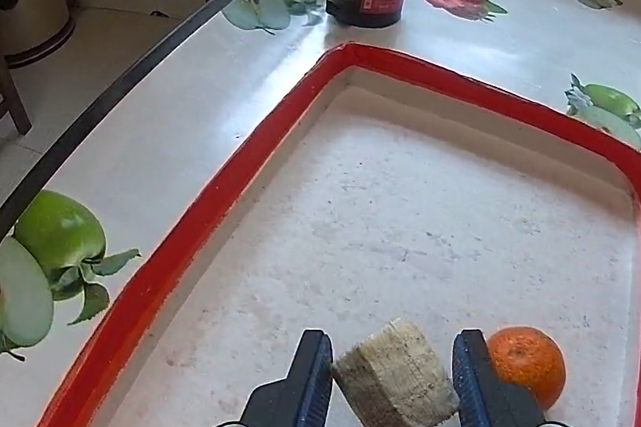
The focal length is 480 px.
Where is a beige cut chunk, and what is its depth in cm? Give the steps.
Pixel: (395, 382)
Edge pixels: (353, 410), (438, 358)
Apparent size = √((438 − 353)² + (410 − 358)²) = 100 px
Physical size ≈ 2.3 cm
Depth = focal length × physical size / apparent size = 480 × 2.3 / 100 = 11.0 cm
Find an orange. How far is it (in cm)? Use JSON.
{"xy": [525, 357], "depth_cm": 16.4}
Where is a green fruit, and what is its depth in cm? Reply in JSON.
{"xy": [55, 226], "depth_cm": 18.3}
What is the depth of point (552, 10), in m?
0.421
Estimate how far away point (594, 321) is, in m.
0.213
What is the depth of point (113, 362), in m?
0.151
